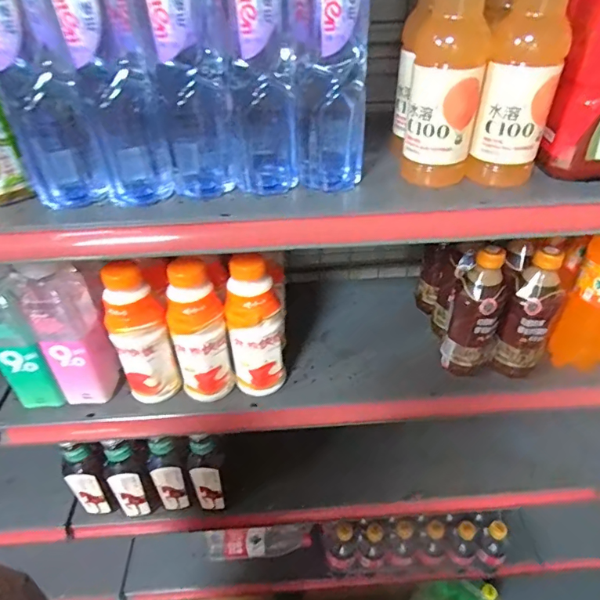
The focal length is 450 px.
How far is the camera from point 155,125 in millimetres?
426

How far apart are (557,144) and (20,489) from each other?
942mm

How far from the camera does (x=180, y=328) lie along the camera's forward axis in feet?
1.689

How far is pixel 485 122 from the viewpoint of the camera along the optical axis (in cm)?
41.6

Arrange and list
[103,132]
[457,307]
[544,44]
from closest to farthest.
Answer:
[544,44], [103,132], [457,307]

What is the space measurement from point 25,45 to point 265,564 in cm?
101.2

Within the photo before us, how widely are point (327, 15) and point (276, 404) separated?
43.4 cm

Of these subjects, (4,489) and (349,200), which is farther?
(4,489)

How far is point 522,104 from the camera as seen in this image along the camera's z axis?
0.394 meters

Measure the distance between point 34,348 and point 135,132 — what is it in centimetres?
28.4

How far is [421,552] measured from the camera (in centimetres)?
88.4

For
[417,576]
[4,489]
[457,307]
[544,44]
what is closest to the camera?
[544,44]

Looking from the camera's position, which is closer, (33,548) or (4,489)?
(4,489)

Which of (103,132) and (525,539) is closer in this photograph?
(103,132)

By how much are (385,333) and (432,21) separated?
0.422 metres

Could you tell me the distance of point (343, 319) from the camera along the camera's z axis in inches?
27.78

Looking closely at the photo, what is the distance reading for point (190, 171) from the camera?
0.454 metres

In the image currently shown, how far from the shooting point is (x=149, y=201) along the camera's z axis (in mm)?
445

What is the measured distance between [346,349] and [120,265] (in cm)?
33.9

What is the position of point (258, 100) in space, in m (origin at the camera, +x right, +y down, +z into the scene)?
(-0.036, -0.175, 0.394)

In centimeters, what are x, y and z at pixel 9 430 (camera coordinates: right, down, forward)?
(-37.4, 16.7, 57.5)

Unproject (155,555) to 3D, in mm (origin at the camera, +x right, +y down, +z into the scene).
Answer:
(-318, 562, 985)

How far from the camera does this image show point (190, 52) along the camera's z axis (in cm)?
37.4
